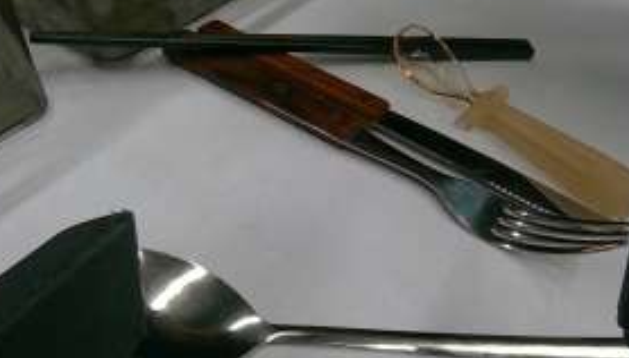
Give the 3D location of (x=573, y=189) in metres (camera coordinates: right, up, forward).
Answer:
(0.103, -0.004, 0.189)

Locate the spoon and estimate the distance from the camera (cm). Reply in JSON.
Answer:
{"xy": [200, 318], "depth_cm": 13.8}

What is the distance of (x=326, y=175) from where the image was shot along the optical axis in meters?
0.191

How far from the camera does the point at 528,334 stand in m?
0.151

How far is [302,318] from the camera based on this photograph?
0.149 m

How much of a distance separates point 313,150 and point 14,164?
4.31 inches

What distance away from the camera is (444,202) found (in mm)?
183

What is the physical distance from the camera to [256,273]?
0.522 ft

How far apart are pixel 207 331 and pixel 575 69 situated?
0.238 m

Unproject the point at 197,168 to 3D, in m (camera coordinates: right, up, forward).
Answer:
(-0.044, 0.004, 0.188)

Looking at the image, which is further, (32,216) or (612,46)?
(612,46)

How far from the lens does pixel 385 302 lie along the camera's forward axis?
0.510 ft

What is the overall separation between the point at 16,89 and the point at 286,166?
0.103 metres

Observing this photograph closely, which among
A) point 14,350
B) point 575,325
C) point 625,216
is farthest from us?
point 625,216

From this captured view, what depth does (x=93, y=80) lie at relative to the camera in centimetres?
21.8

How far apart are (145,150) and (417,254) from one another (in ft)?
0.360

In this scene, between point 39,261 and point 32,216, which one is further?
point 32,216

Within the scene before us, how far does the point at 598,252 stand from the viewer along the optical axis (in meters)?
0.176
